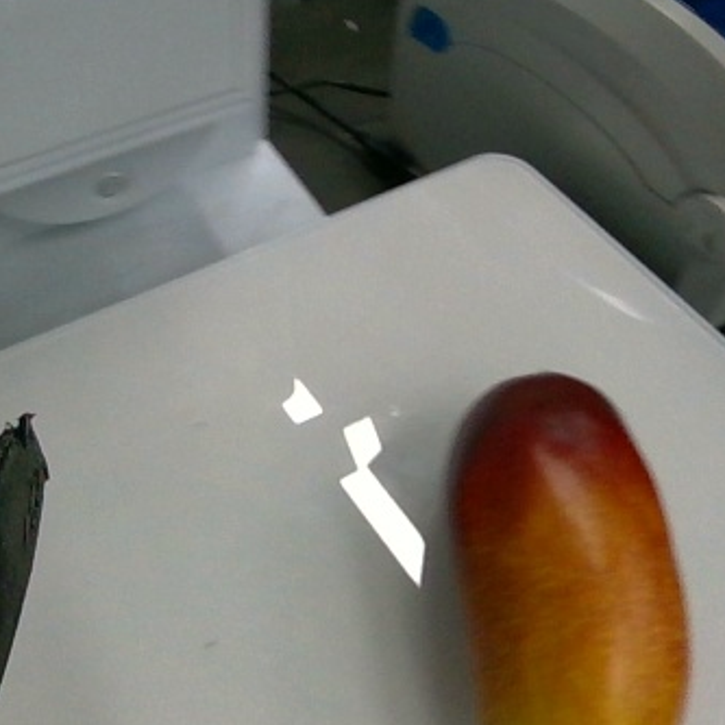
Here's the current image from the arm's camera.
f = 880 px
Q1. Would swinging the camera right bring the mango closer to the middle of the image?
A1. yes

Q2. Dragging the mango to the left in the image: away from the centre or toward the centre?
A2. toward the centre

